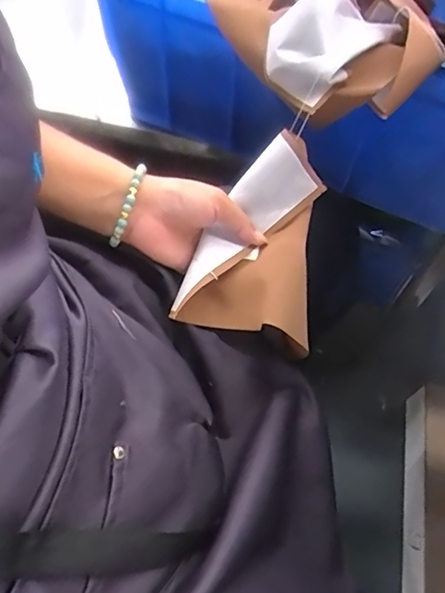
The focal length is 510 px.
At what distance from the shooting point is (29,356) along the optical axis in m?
0.279

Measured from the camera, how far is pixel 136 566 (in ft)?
1.062

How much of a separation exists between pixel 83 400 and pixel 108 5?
467mm

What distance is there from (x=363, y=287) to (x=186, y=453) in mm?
635

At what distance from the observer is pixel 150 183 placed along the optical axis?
399mm

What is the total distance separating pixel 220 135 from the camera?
2.149ft

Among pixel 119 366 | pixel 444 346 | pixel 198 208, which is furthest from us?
pixel 444 346

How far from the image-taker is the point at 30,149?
0.761ft

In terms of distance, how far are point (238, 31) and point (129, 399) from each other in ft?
1.291

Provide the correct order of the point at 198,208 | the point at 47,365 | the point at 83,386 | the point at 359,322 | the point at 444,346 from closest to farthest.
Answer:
the point at 47,365 → the point at 83,386 → the point at 198,208 → the point at 444,346 → the point at 359,322

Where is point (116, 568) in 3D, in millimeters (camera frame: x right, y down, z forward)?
(-66, 170, 315)

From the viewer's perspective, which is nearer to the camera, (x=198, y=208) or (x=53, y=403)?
(x=53, y=403)

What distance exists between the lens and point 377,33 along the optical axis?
1.498 ft

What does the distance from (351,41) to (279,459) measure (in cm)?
37.6

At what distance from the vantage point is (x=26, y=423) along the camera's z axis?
0.261 m

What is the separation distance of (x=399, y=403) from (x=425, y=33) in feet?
2.759

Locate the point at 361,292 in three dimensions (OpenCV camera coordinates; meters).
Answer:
(0.259, -0.008, 0.950)

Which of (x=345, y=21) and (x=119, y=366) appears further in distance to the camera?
(x=345, y=21)

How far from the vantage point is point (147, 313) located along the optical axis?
42.6 centimetres

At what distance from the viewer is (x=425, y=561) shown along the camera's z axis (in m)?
0.913

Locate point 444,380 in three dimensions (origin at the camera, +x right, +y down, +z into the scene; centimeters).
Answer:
(44.0, 16.6, 100.7)

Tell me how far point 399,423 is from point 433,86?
807mm
